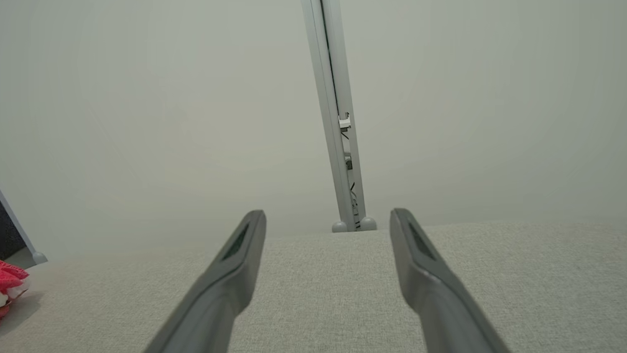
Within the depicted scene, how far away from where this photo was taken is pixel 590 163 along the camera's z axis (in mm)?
618

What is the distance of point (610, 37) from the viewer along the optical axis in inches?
21.23

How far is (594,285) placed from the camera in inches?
10.86

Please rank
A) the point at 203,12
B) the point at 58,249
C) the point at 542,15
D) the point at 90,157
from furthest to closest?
the point at 58,249
the point at 90,157
the point at 203,12
the point at 542,15

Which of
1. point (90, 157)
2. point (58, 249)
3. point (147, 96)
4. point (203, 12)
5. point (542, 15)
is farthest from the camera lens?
point (58, 249)

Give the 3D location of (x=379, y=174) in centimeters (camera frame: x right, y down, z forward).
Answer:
(15.4, -0.4, 71.9)

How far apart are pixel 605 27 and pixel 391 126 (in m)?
0.427

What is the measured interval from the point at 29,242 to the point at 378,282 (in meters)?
1.137

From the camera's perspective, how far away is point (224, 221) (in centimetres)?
81.2

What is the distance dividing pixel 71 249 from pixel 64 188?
0.665 ft

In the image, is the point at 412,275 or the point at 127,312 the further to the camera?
the point at 127,312

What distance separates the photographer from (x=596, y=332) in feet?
0.746

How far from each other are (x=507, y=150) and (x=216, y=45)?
0.670m

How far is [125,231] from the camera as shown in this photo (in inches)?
34.28

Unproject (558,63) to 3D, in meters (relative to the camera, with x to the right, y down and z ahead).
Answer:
(0.474, -0.219, 0.574)

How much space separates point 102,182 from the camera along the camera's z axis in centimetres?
83.0

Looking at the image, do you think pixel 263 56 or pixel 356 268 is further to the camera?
pixel 263 56

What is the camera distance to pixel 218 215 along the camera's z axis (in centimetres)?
81.0

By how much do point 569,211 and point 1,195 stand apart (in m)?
1.516

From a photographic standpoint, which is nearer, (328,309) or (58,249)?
(328,309)

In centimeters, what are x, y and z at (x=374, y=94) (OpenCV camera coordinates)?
(13.2, -17.6, 66.3)

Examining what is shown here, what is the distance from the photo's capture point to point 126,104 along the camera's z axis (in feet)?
2.461

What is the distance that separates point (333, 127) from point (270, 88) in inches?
6.42
